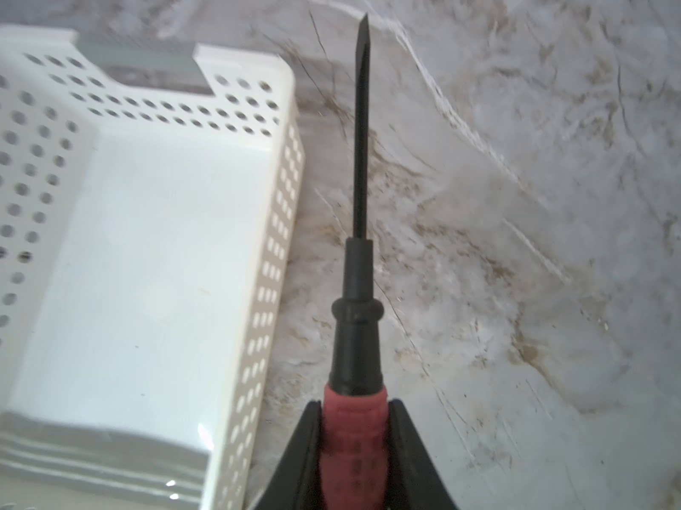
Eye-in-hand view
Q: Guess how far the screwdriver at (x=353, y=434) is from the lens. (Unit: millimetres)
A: 77 mm
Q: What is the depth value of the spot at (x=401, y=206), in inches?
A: 9.3 in
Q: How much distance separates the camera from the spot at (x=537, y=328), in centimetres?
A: 21.1 cm
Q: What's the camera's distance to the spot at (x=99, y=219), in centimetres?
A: 24.9 cm
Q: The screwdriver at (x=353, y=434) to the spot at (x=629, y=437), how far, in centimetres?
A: 24.4 cm
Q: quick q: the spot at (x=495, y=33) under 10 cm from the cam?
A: no
